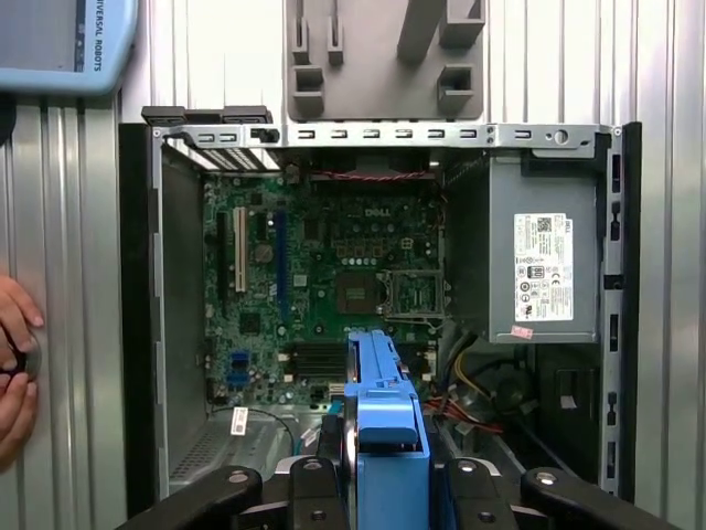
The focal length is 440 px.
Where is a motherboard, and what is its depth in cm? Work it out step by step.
Position in the image: (314, 260)
Edge pixels: (205, 290), (444, 290)
Apparent size = 444 - 205 = 239 px
Physical size: about 24.4 cm
Distance = focal length * physical size / apparent size = 440 * 24.4 / 239 = 44.9 cm
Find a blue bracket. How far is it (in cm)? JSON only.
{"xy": [393, 472], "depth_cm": 12.5}
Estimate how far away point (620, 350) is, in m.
0.305
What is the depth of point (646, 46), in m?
0.468
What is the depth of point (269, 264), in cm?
45.1
